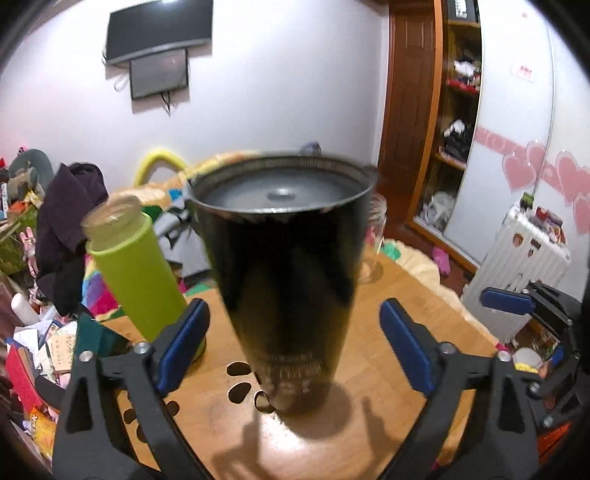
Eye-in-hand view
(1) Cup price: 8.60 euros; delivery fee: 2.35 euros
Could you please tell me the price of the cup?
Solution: 8.60 euros
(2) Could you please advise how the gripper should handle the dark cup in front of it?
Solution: Close both jaws evenly around its sides and keep it upright while lifting.
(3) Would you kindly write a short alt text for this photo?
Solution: A robotic gripper faces a dark cup on a wooden table in a cluttered room.
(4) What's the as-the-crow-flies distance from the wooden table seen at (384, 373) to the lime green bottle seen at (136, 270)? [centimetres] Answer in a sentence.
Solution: The vector from the wooden table seen at (384, 373) to the lime green bottle seen at (136, 270) has a length of 25.2 centimetres.
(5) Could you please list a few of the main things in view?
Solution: Black cup, green bottle, wooden table, wall-mounted screen, gripper jaws
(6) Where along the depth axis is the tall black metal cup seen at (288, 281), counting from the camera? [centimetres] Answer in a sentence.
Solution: The distance between the lens and the tall black metal cup seen at (288, 281) is 6.5 centimetres.
